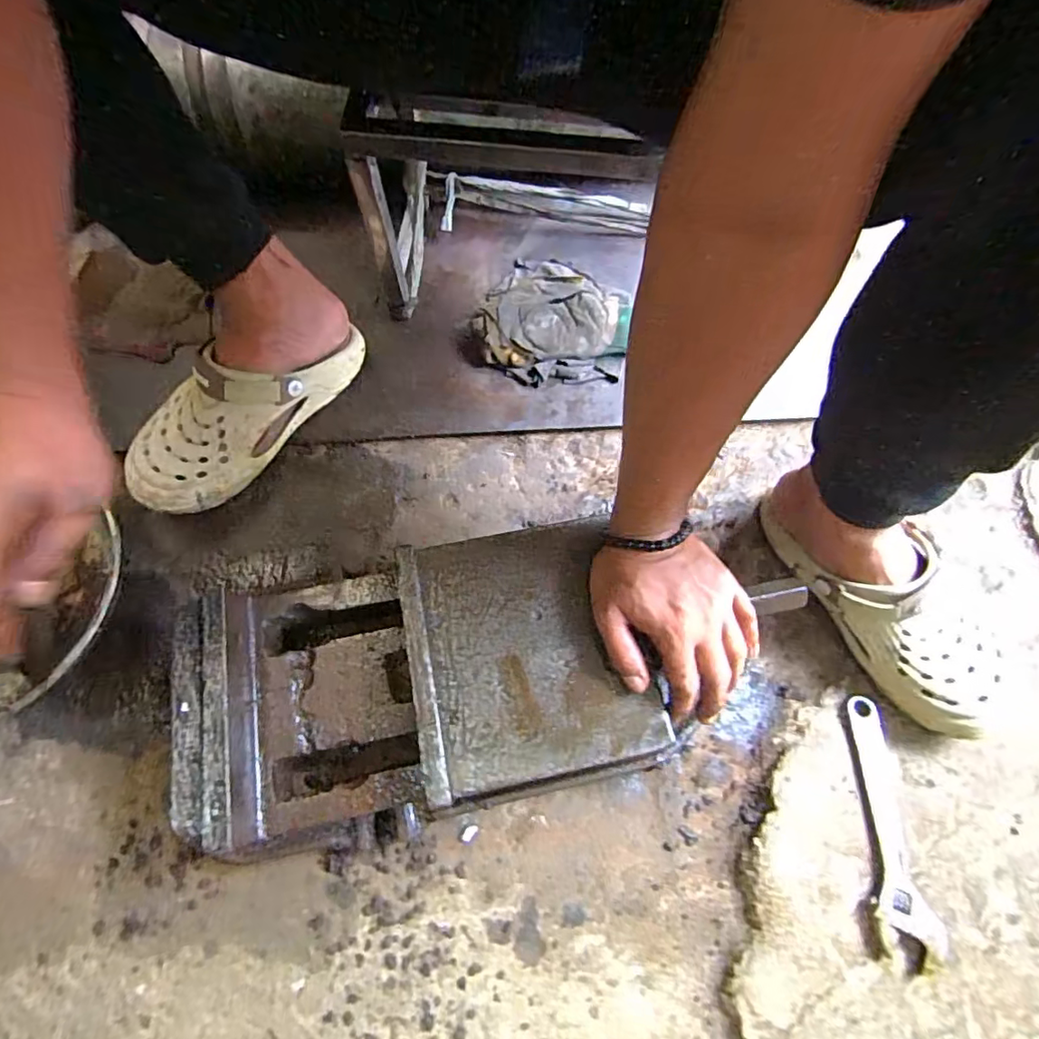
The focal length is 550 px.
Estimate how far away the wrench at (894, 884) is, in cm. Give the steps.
Edges: (845, 701), (924, 972)
True size across the line of sight: about 22.9 cm
Size in pixels = sqrt((924 - 845)^2 + (972 - 701)^2) = 282 px
Depth = focal length * true size / size in pixels = 550 * 22.9 / 282 = 44.7 cm
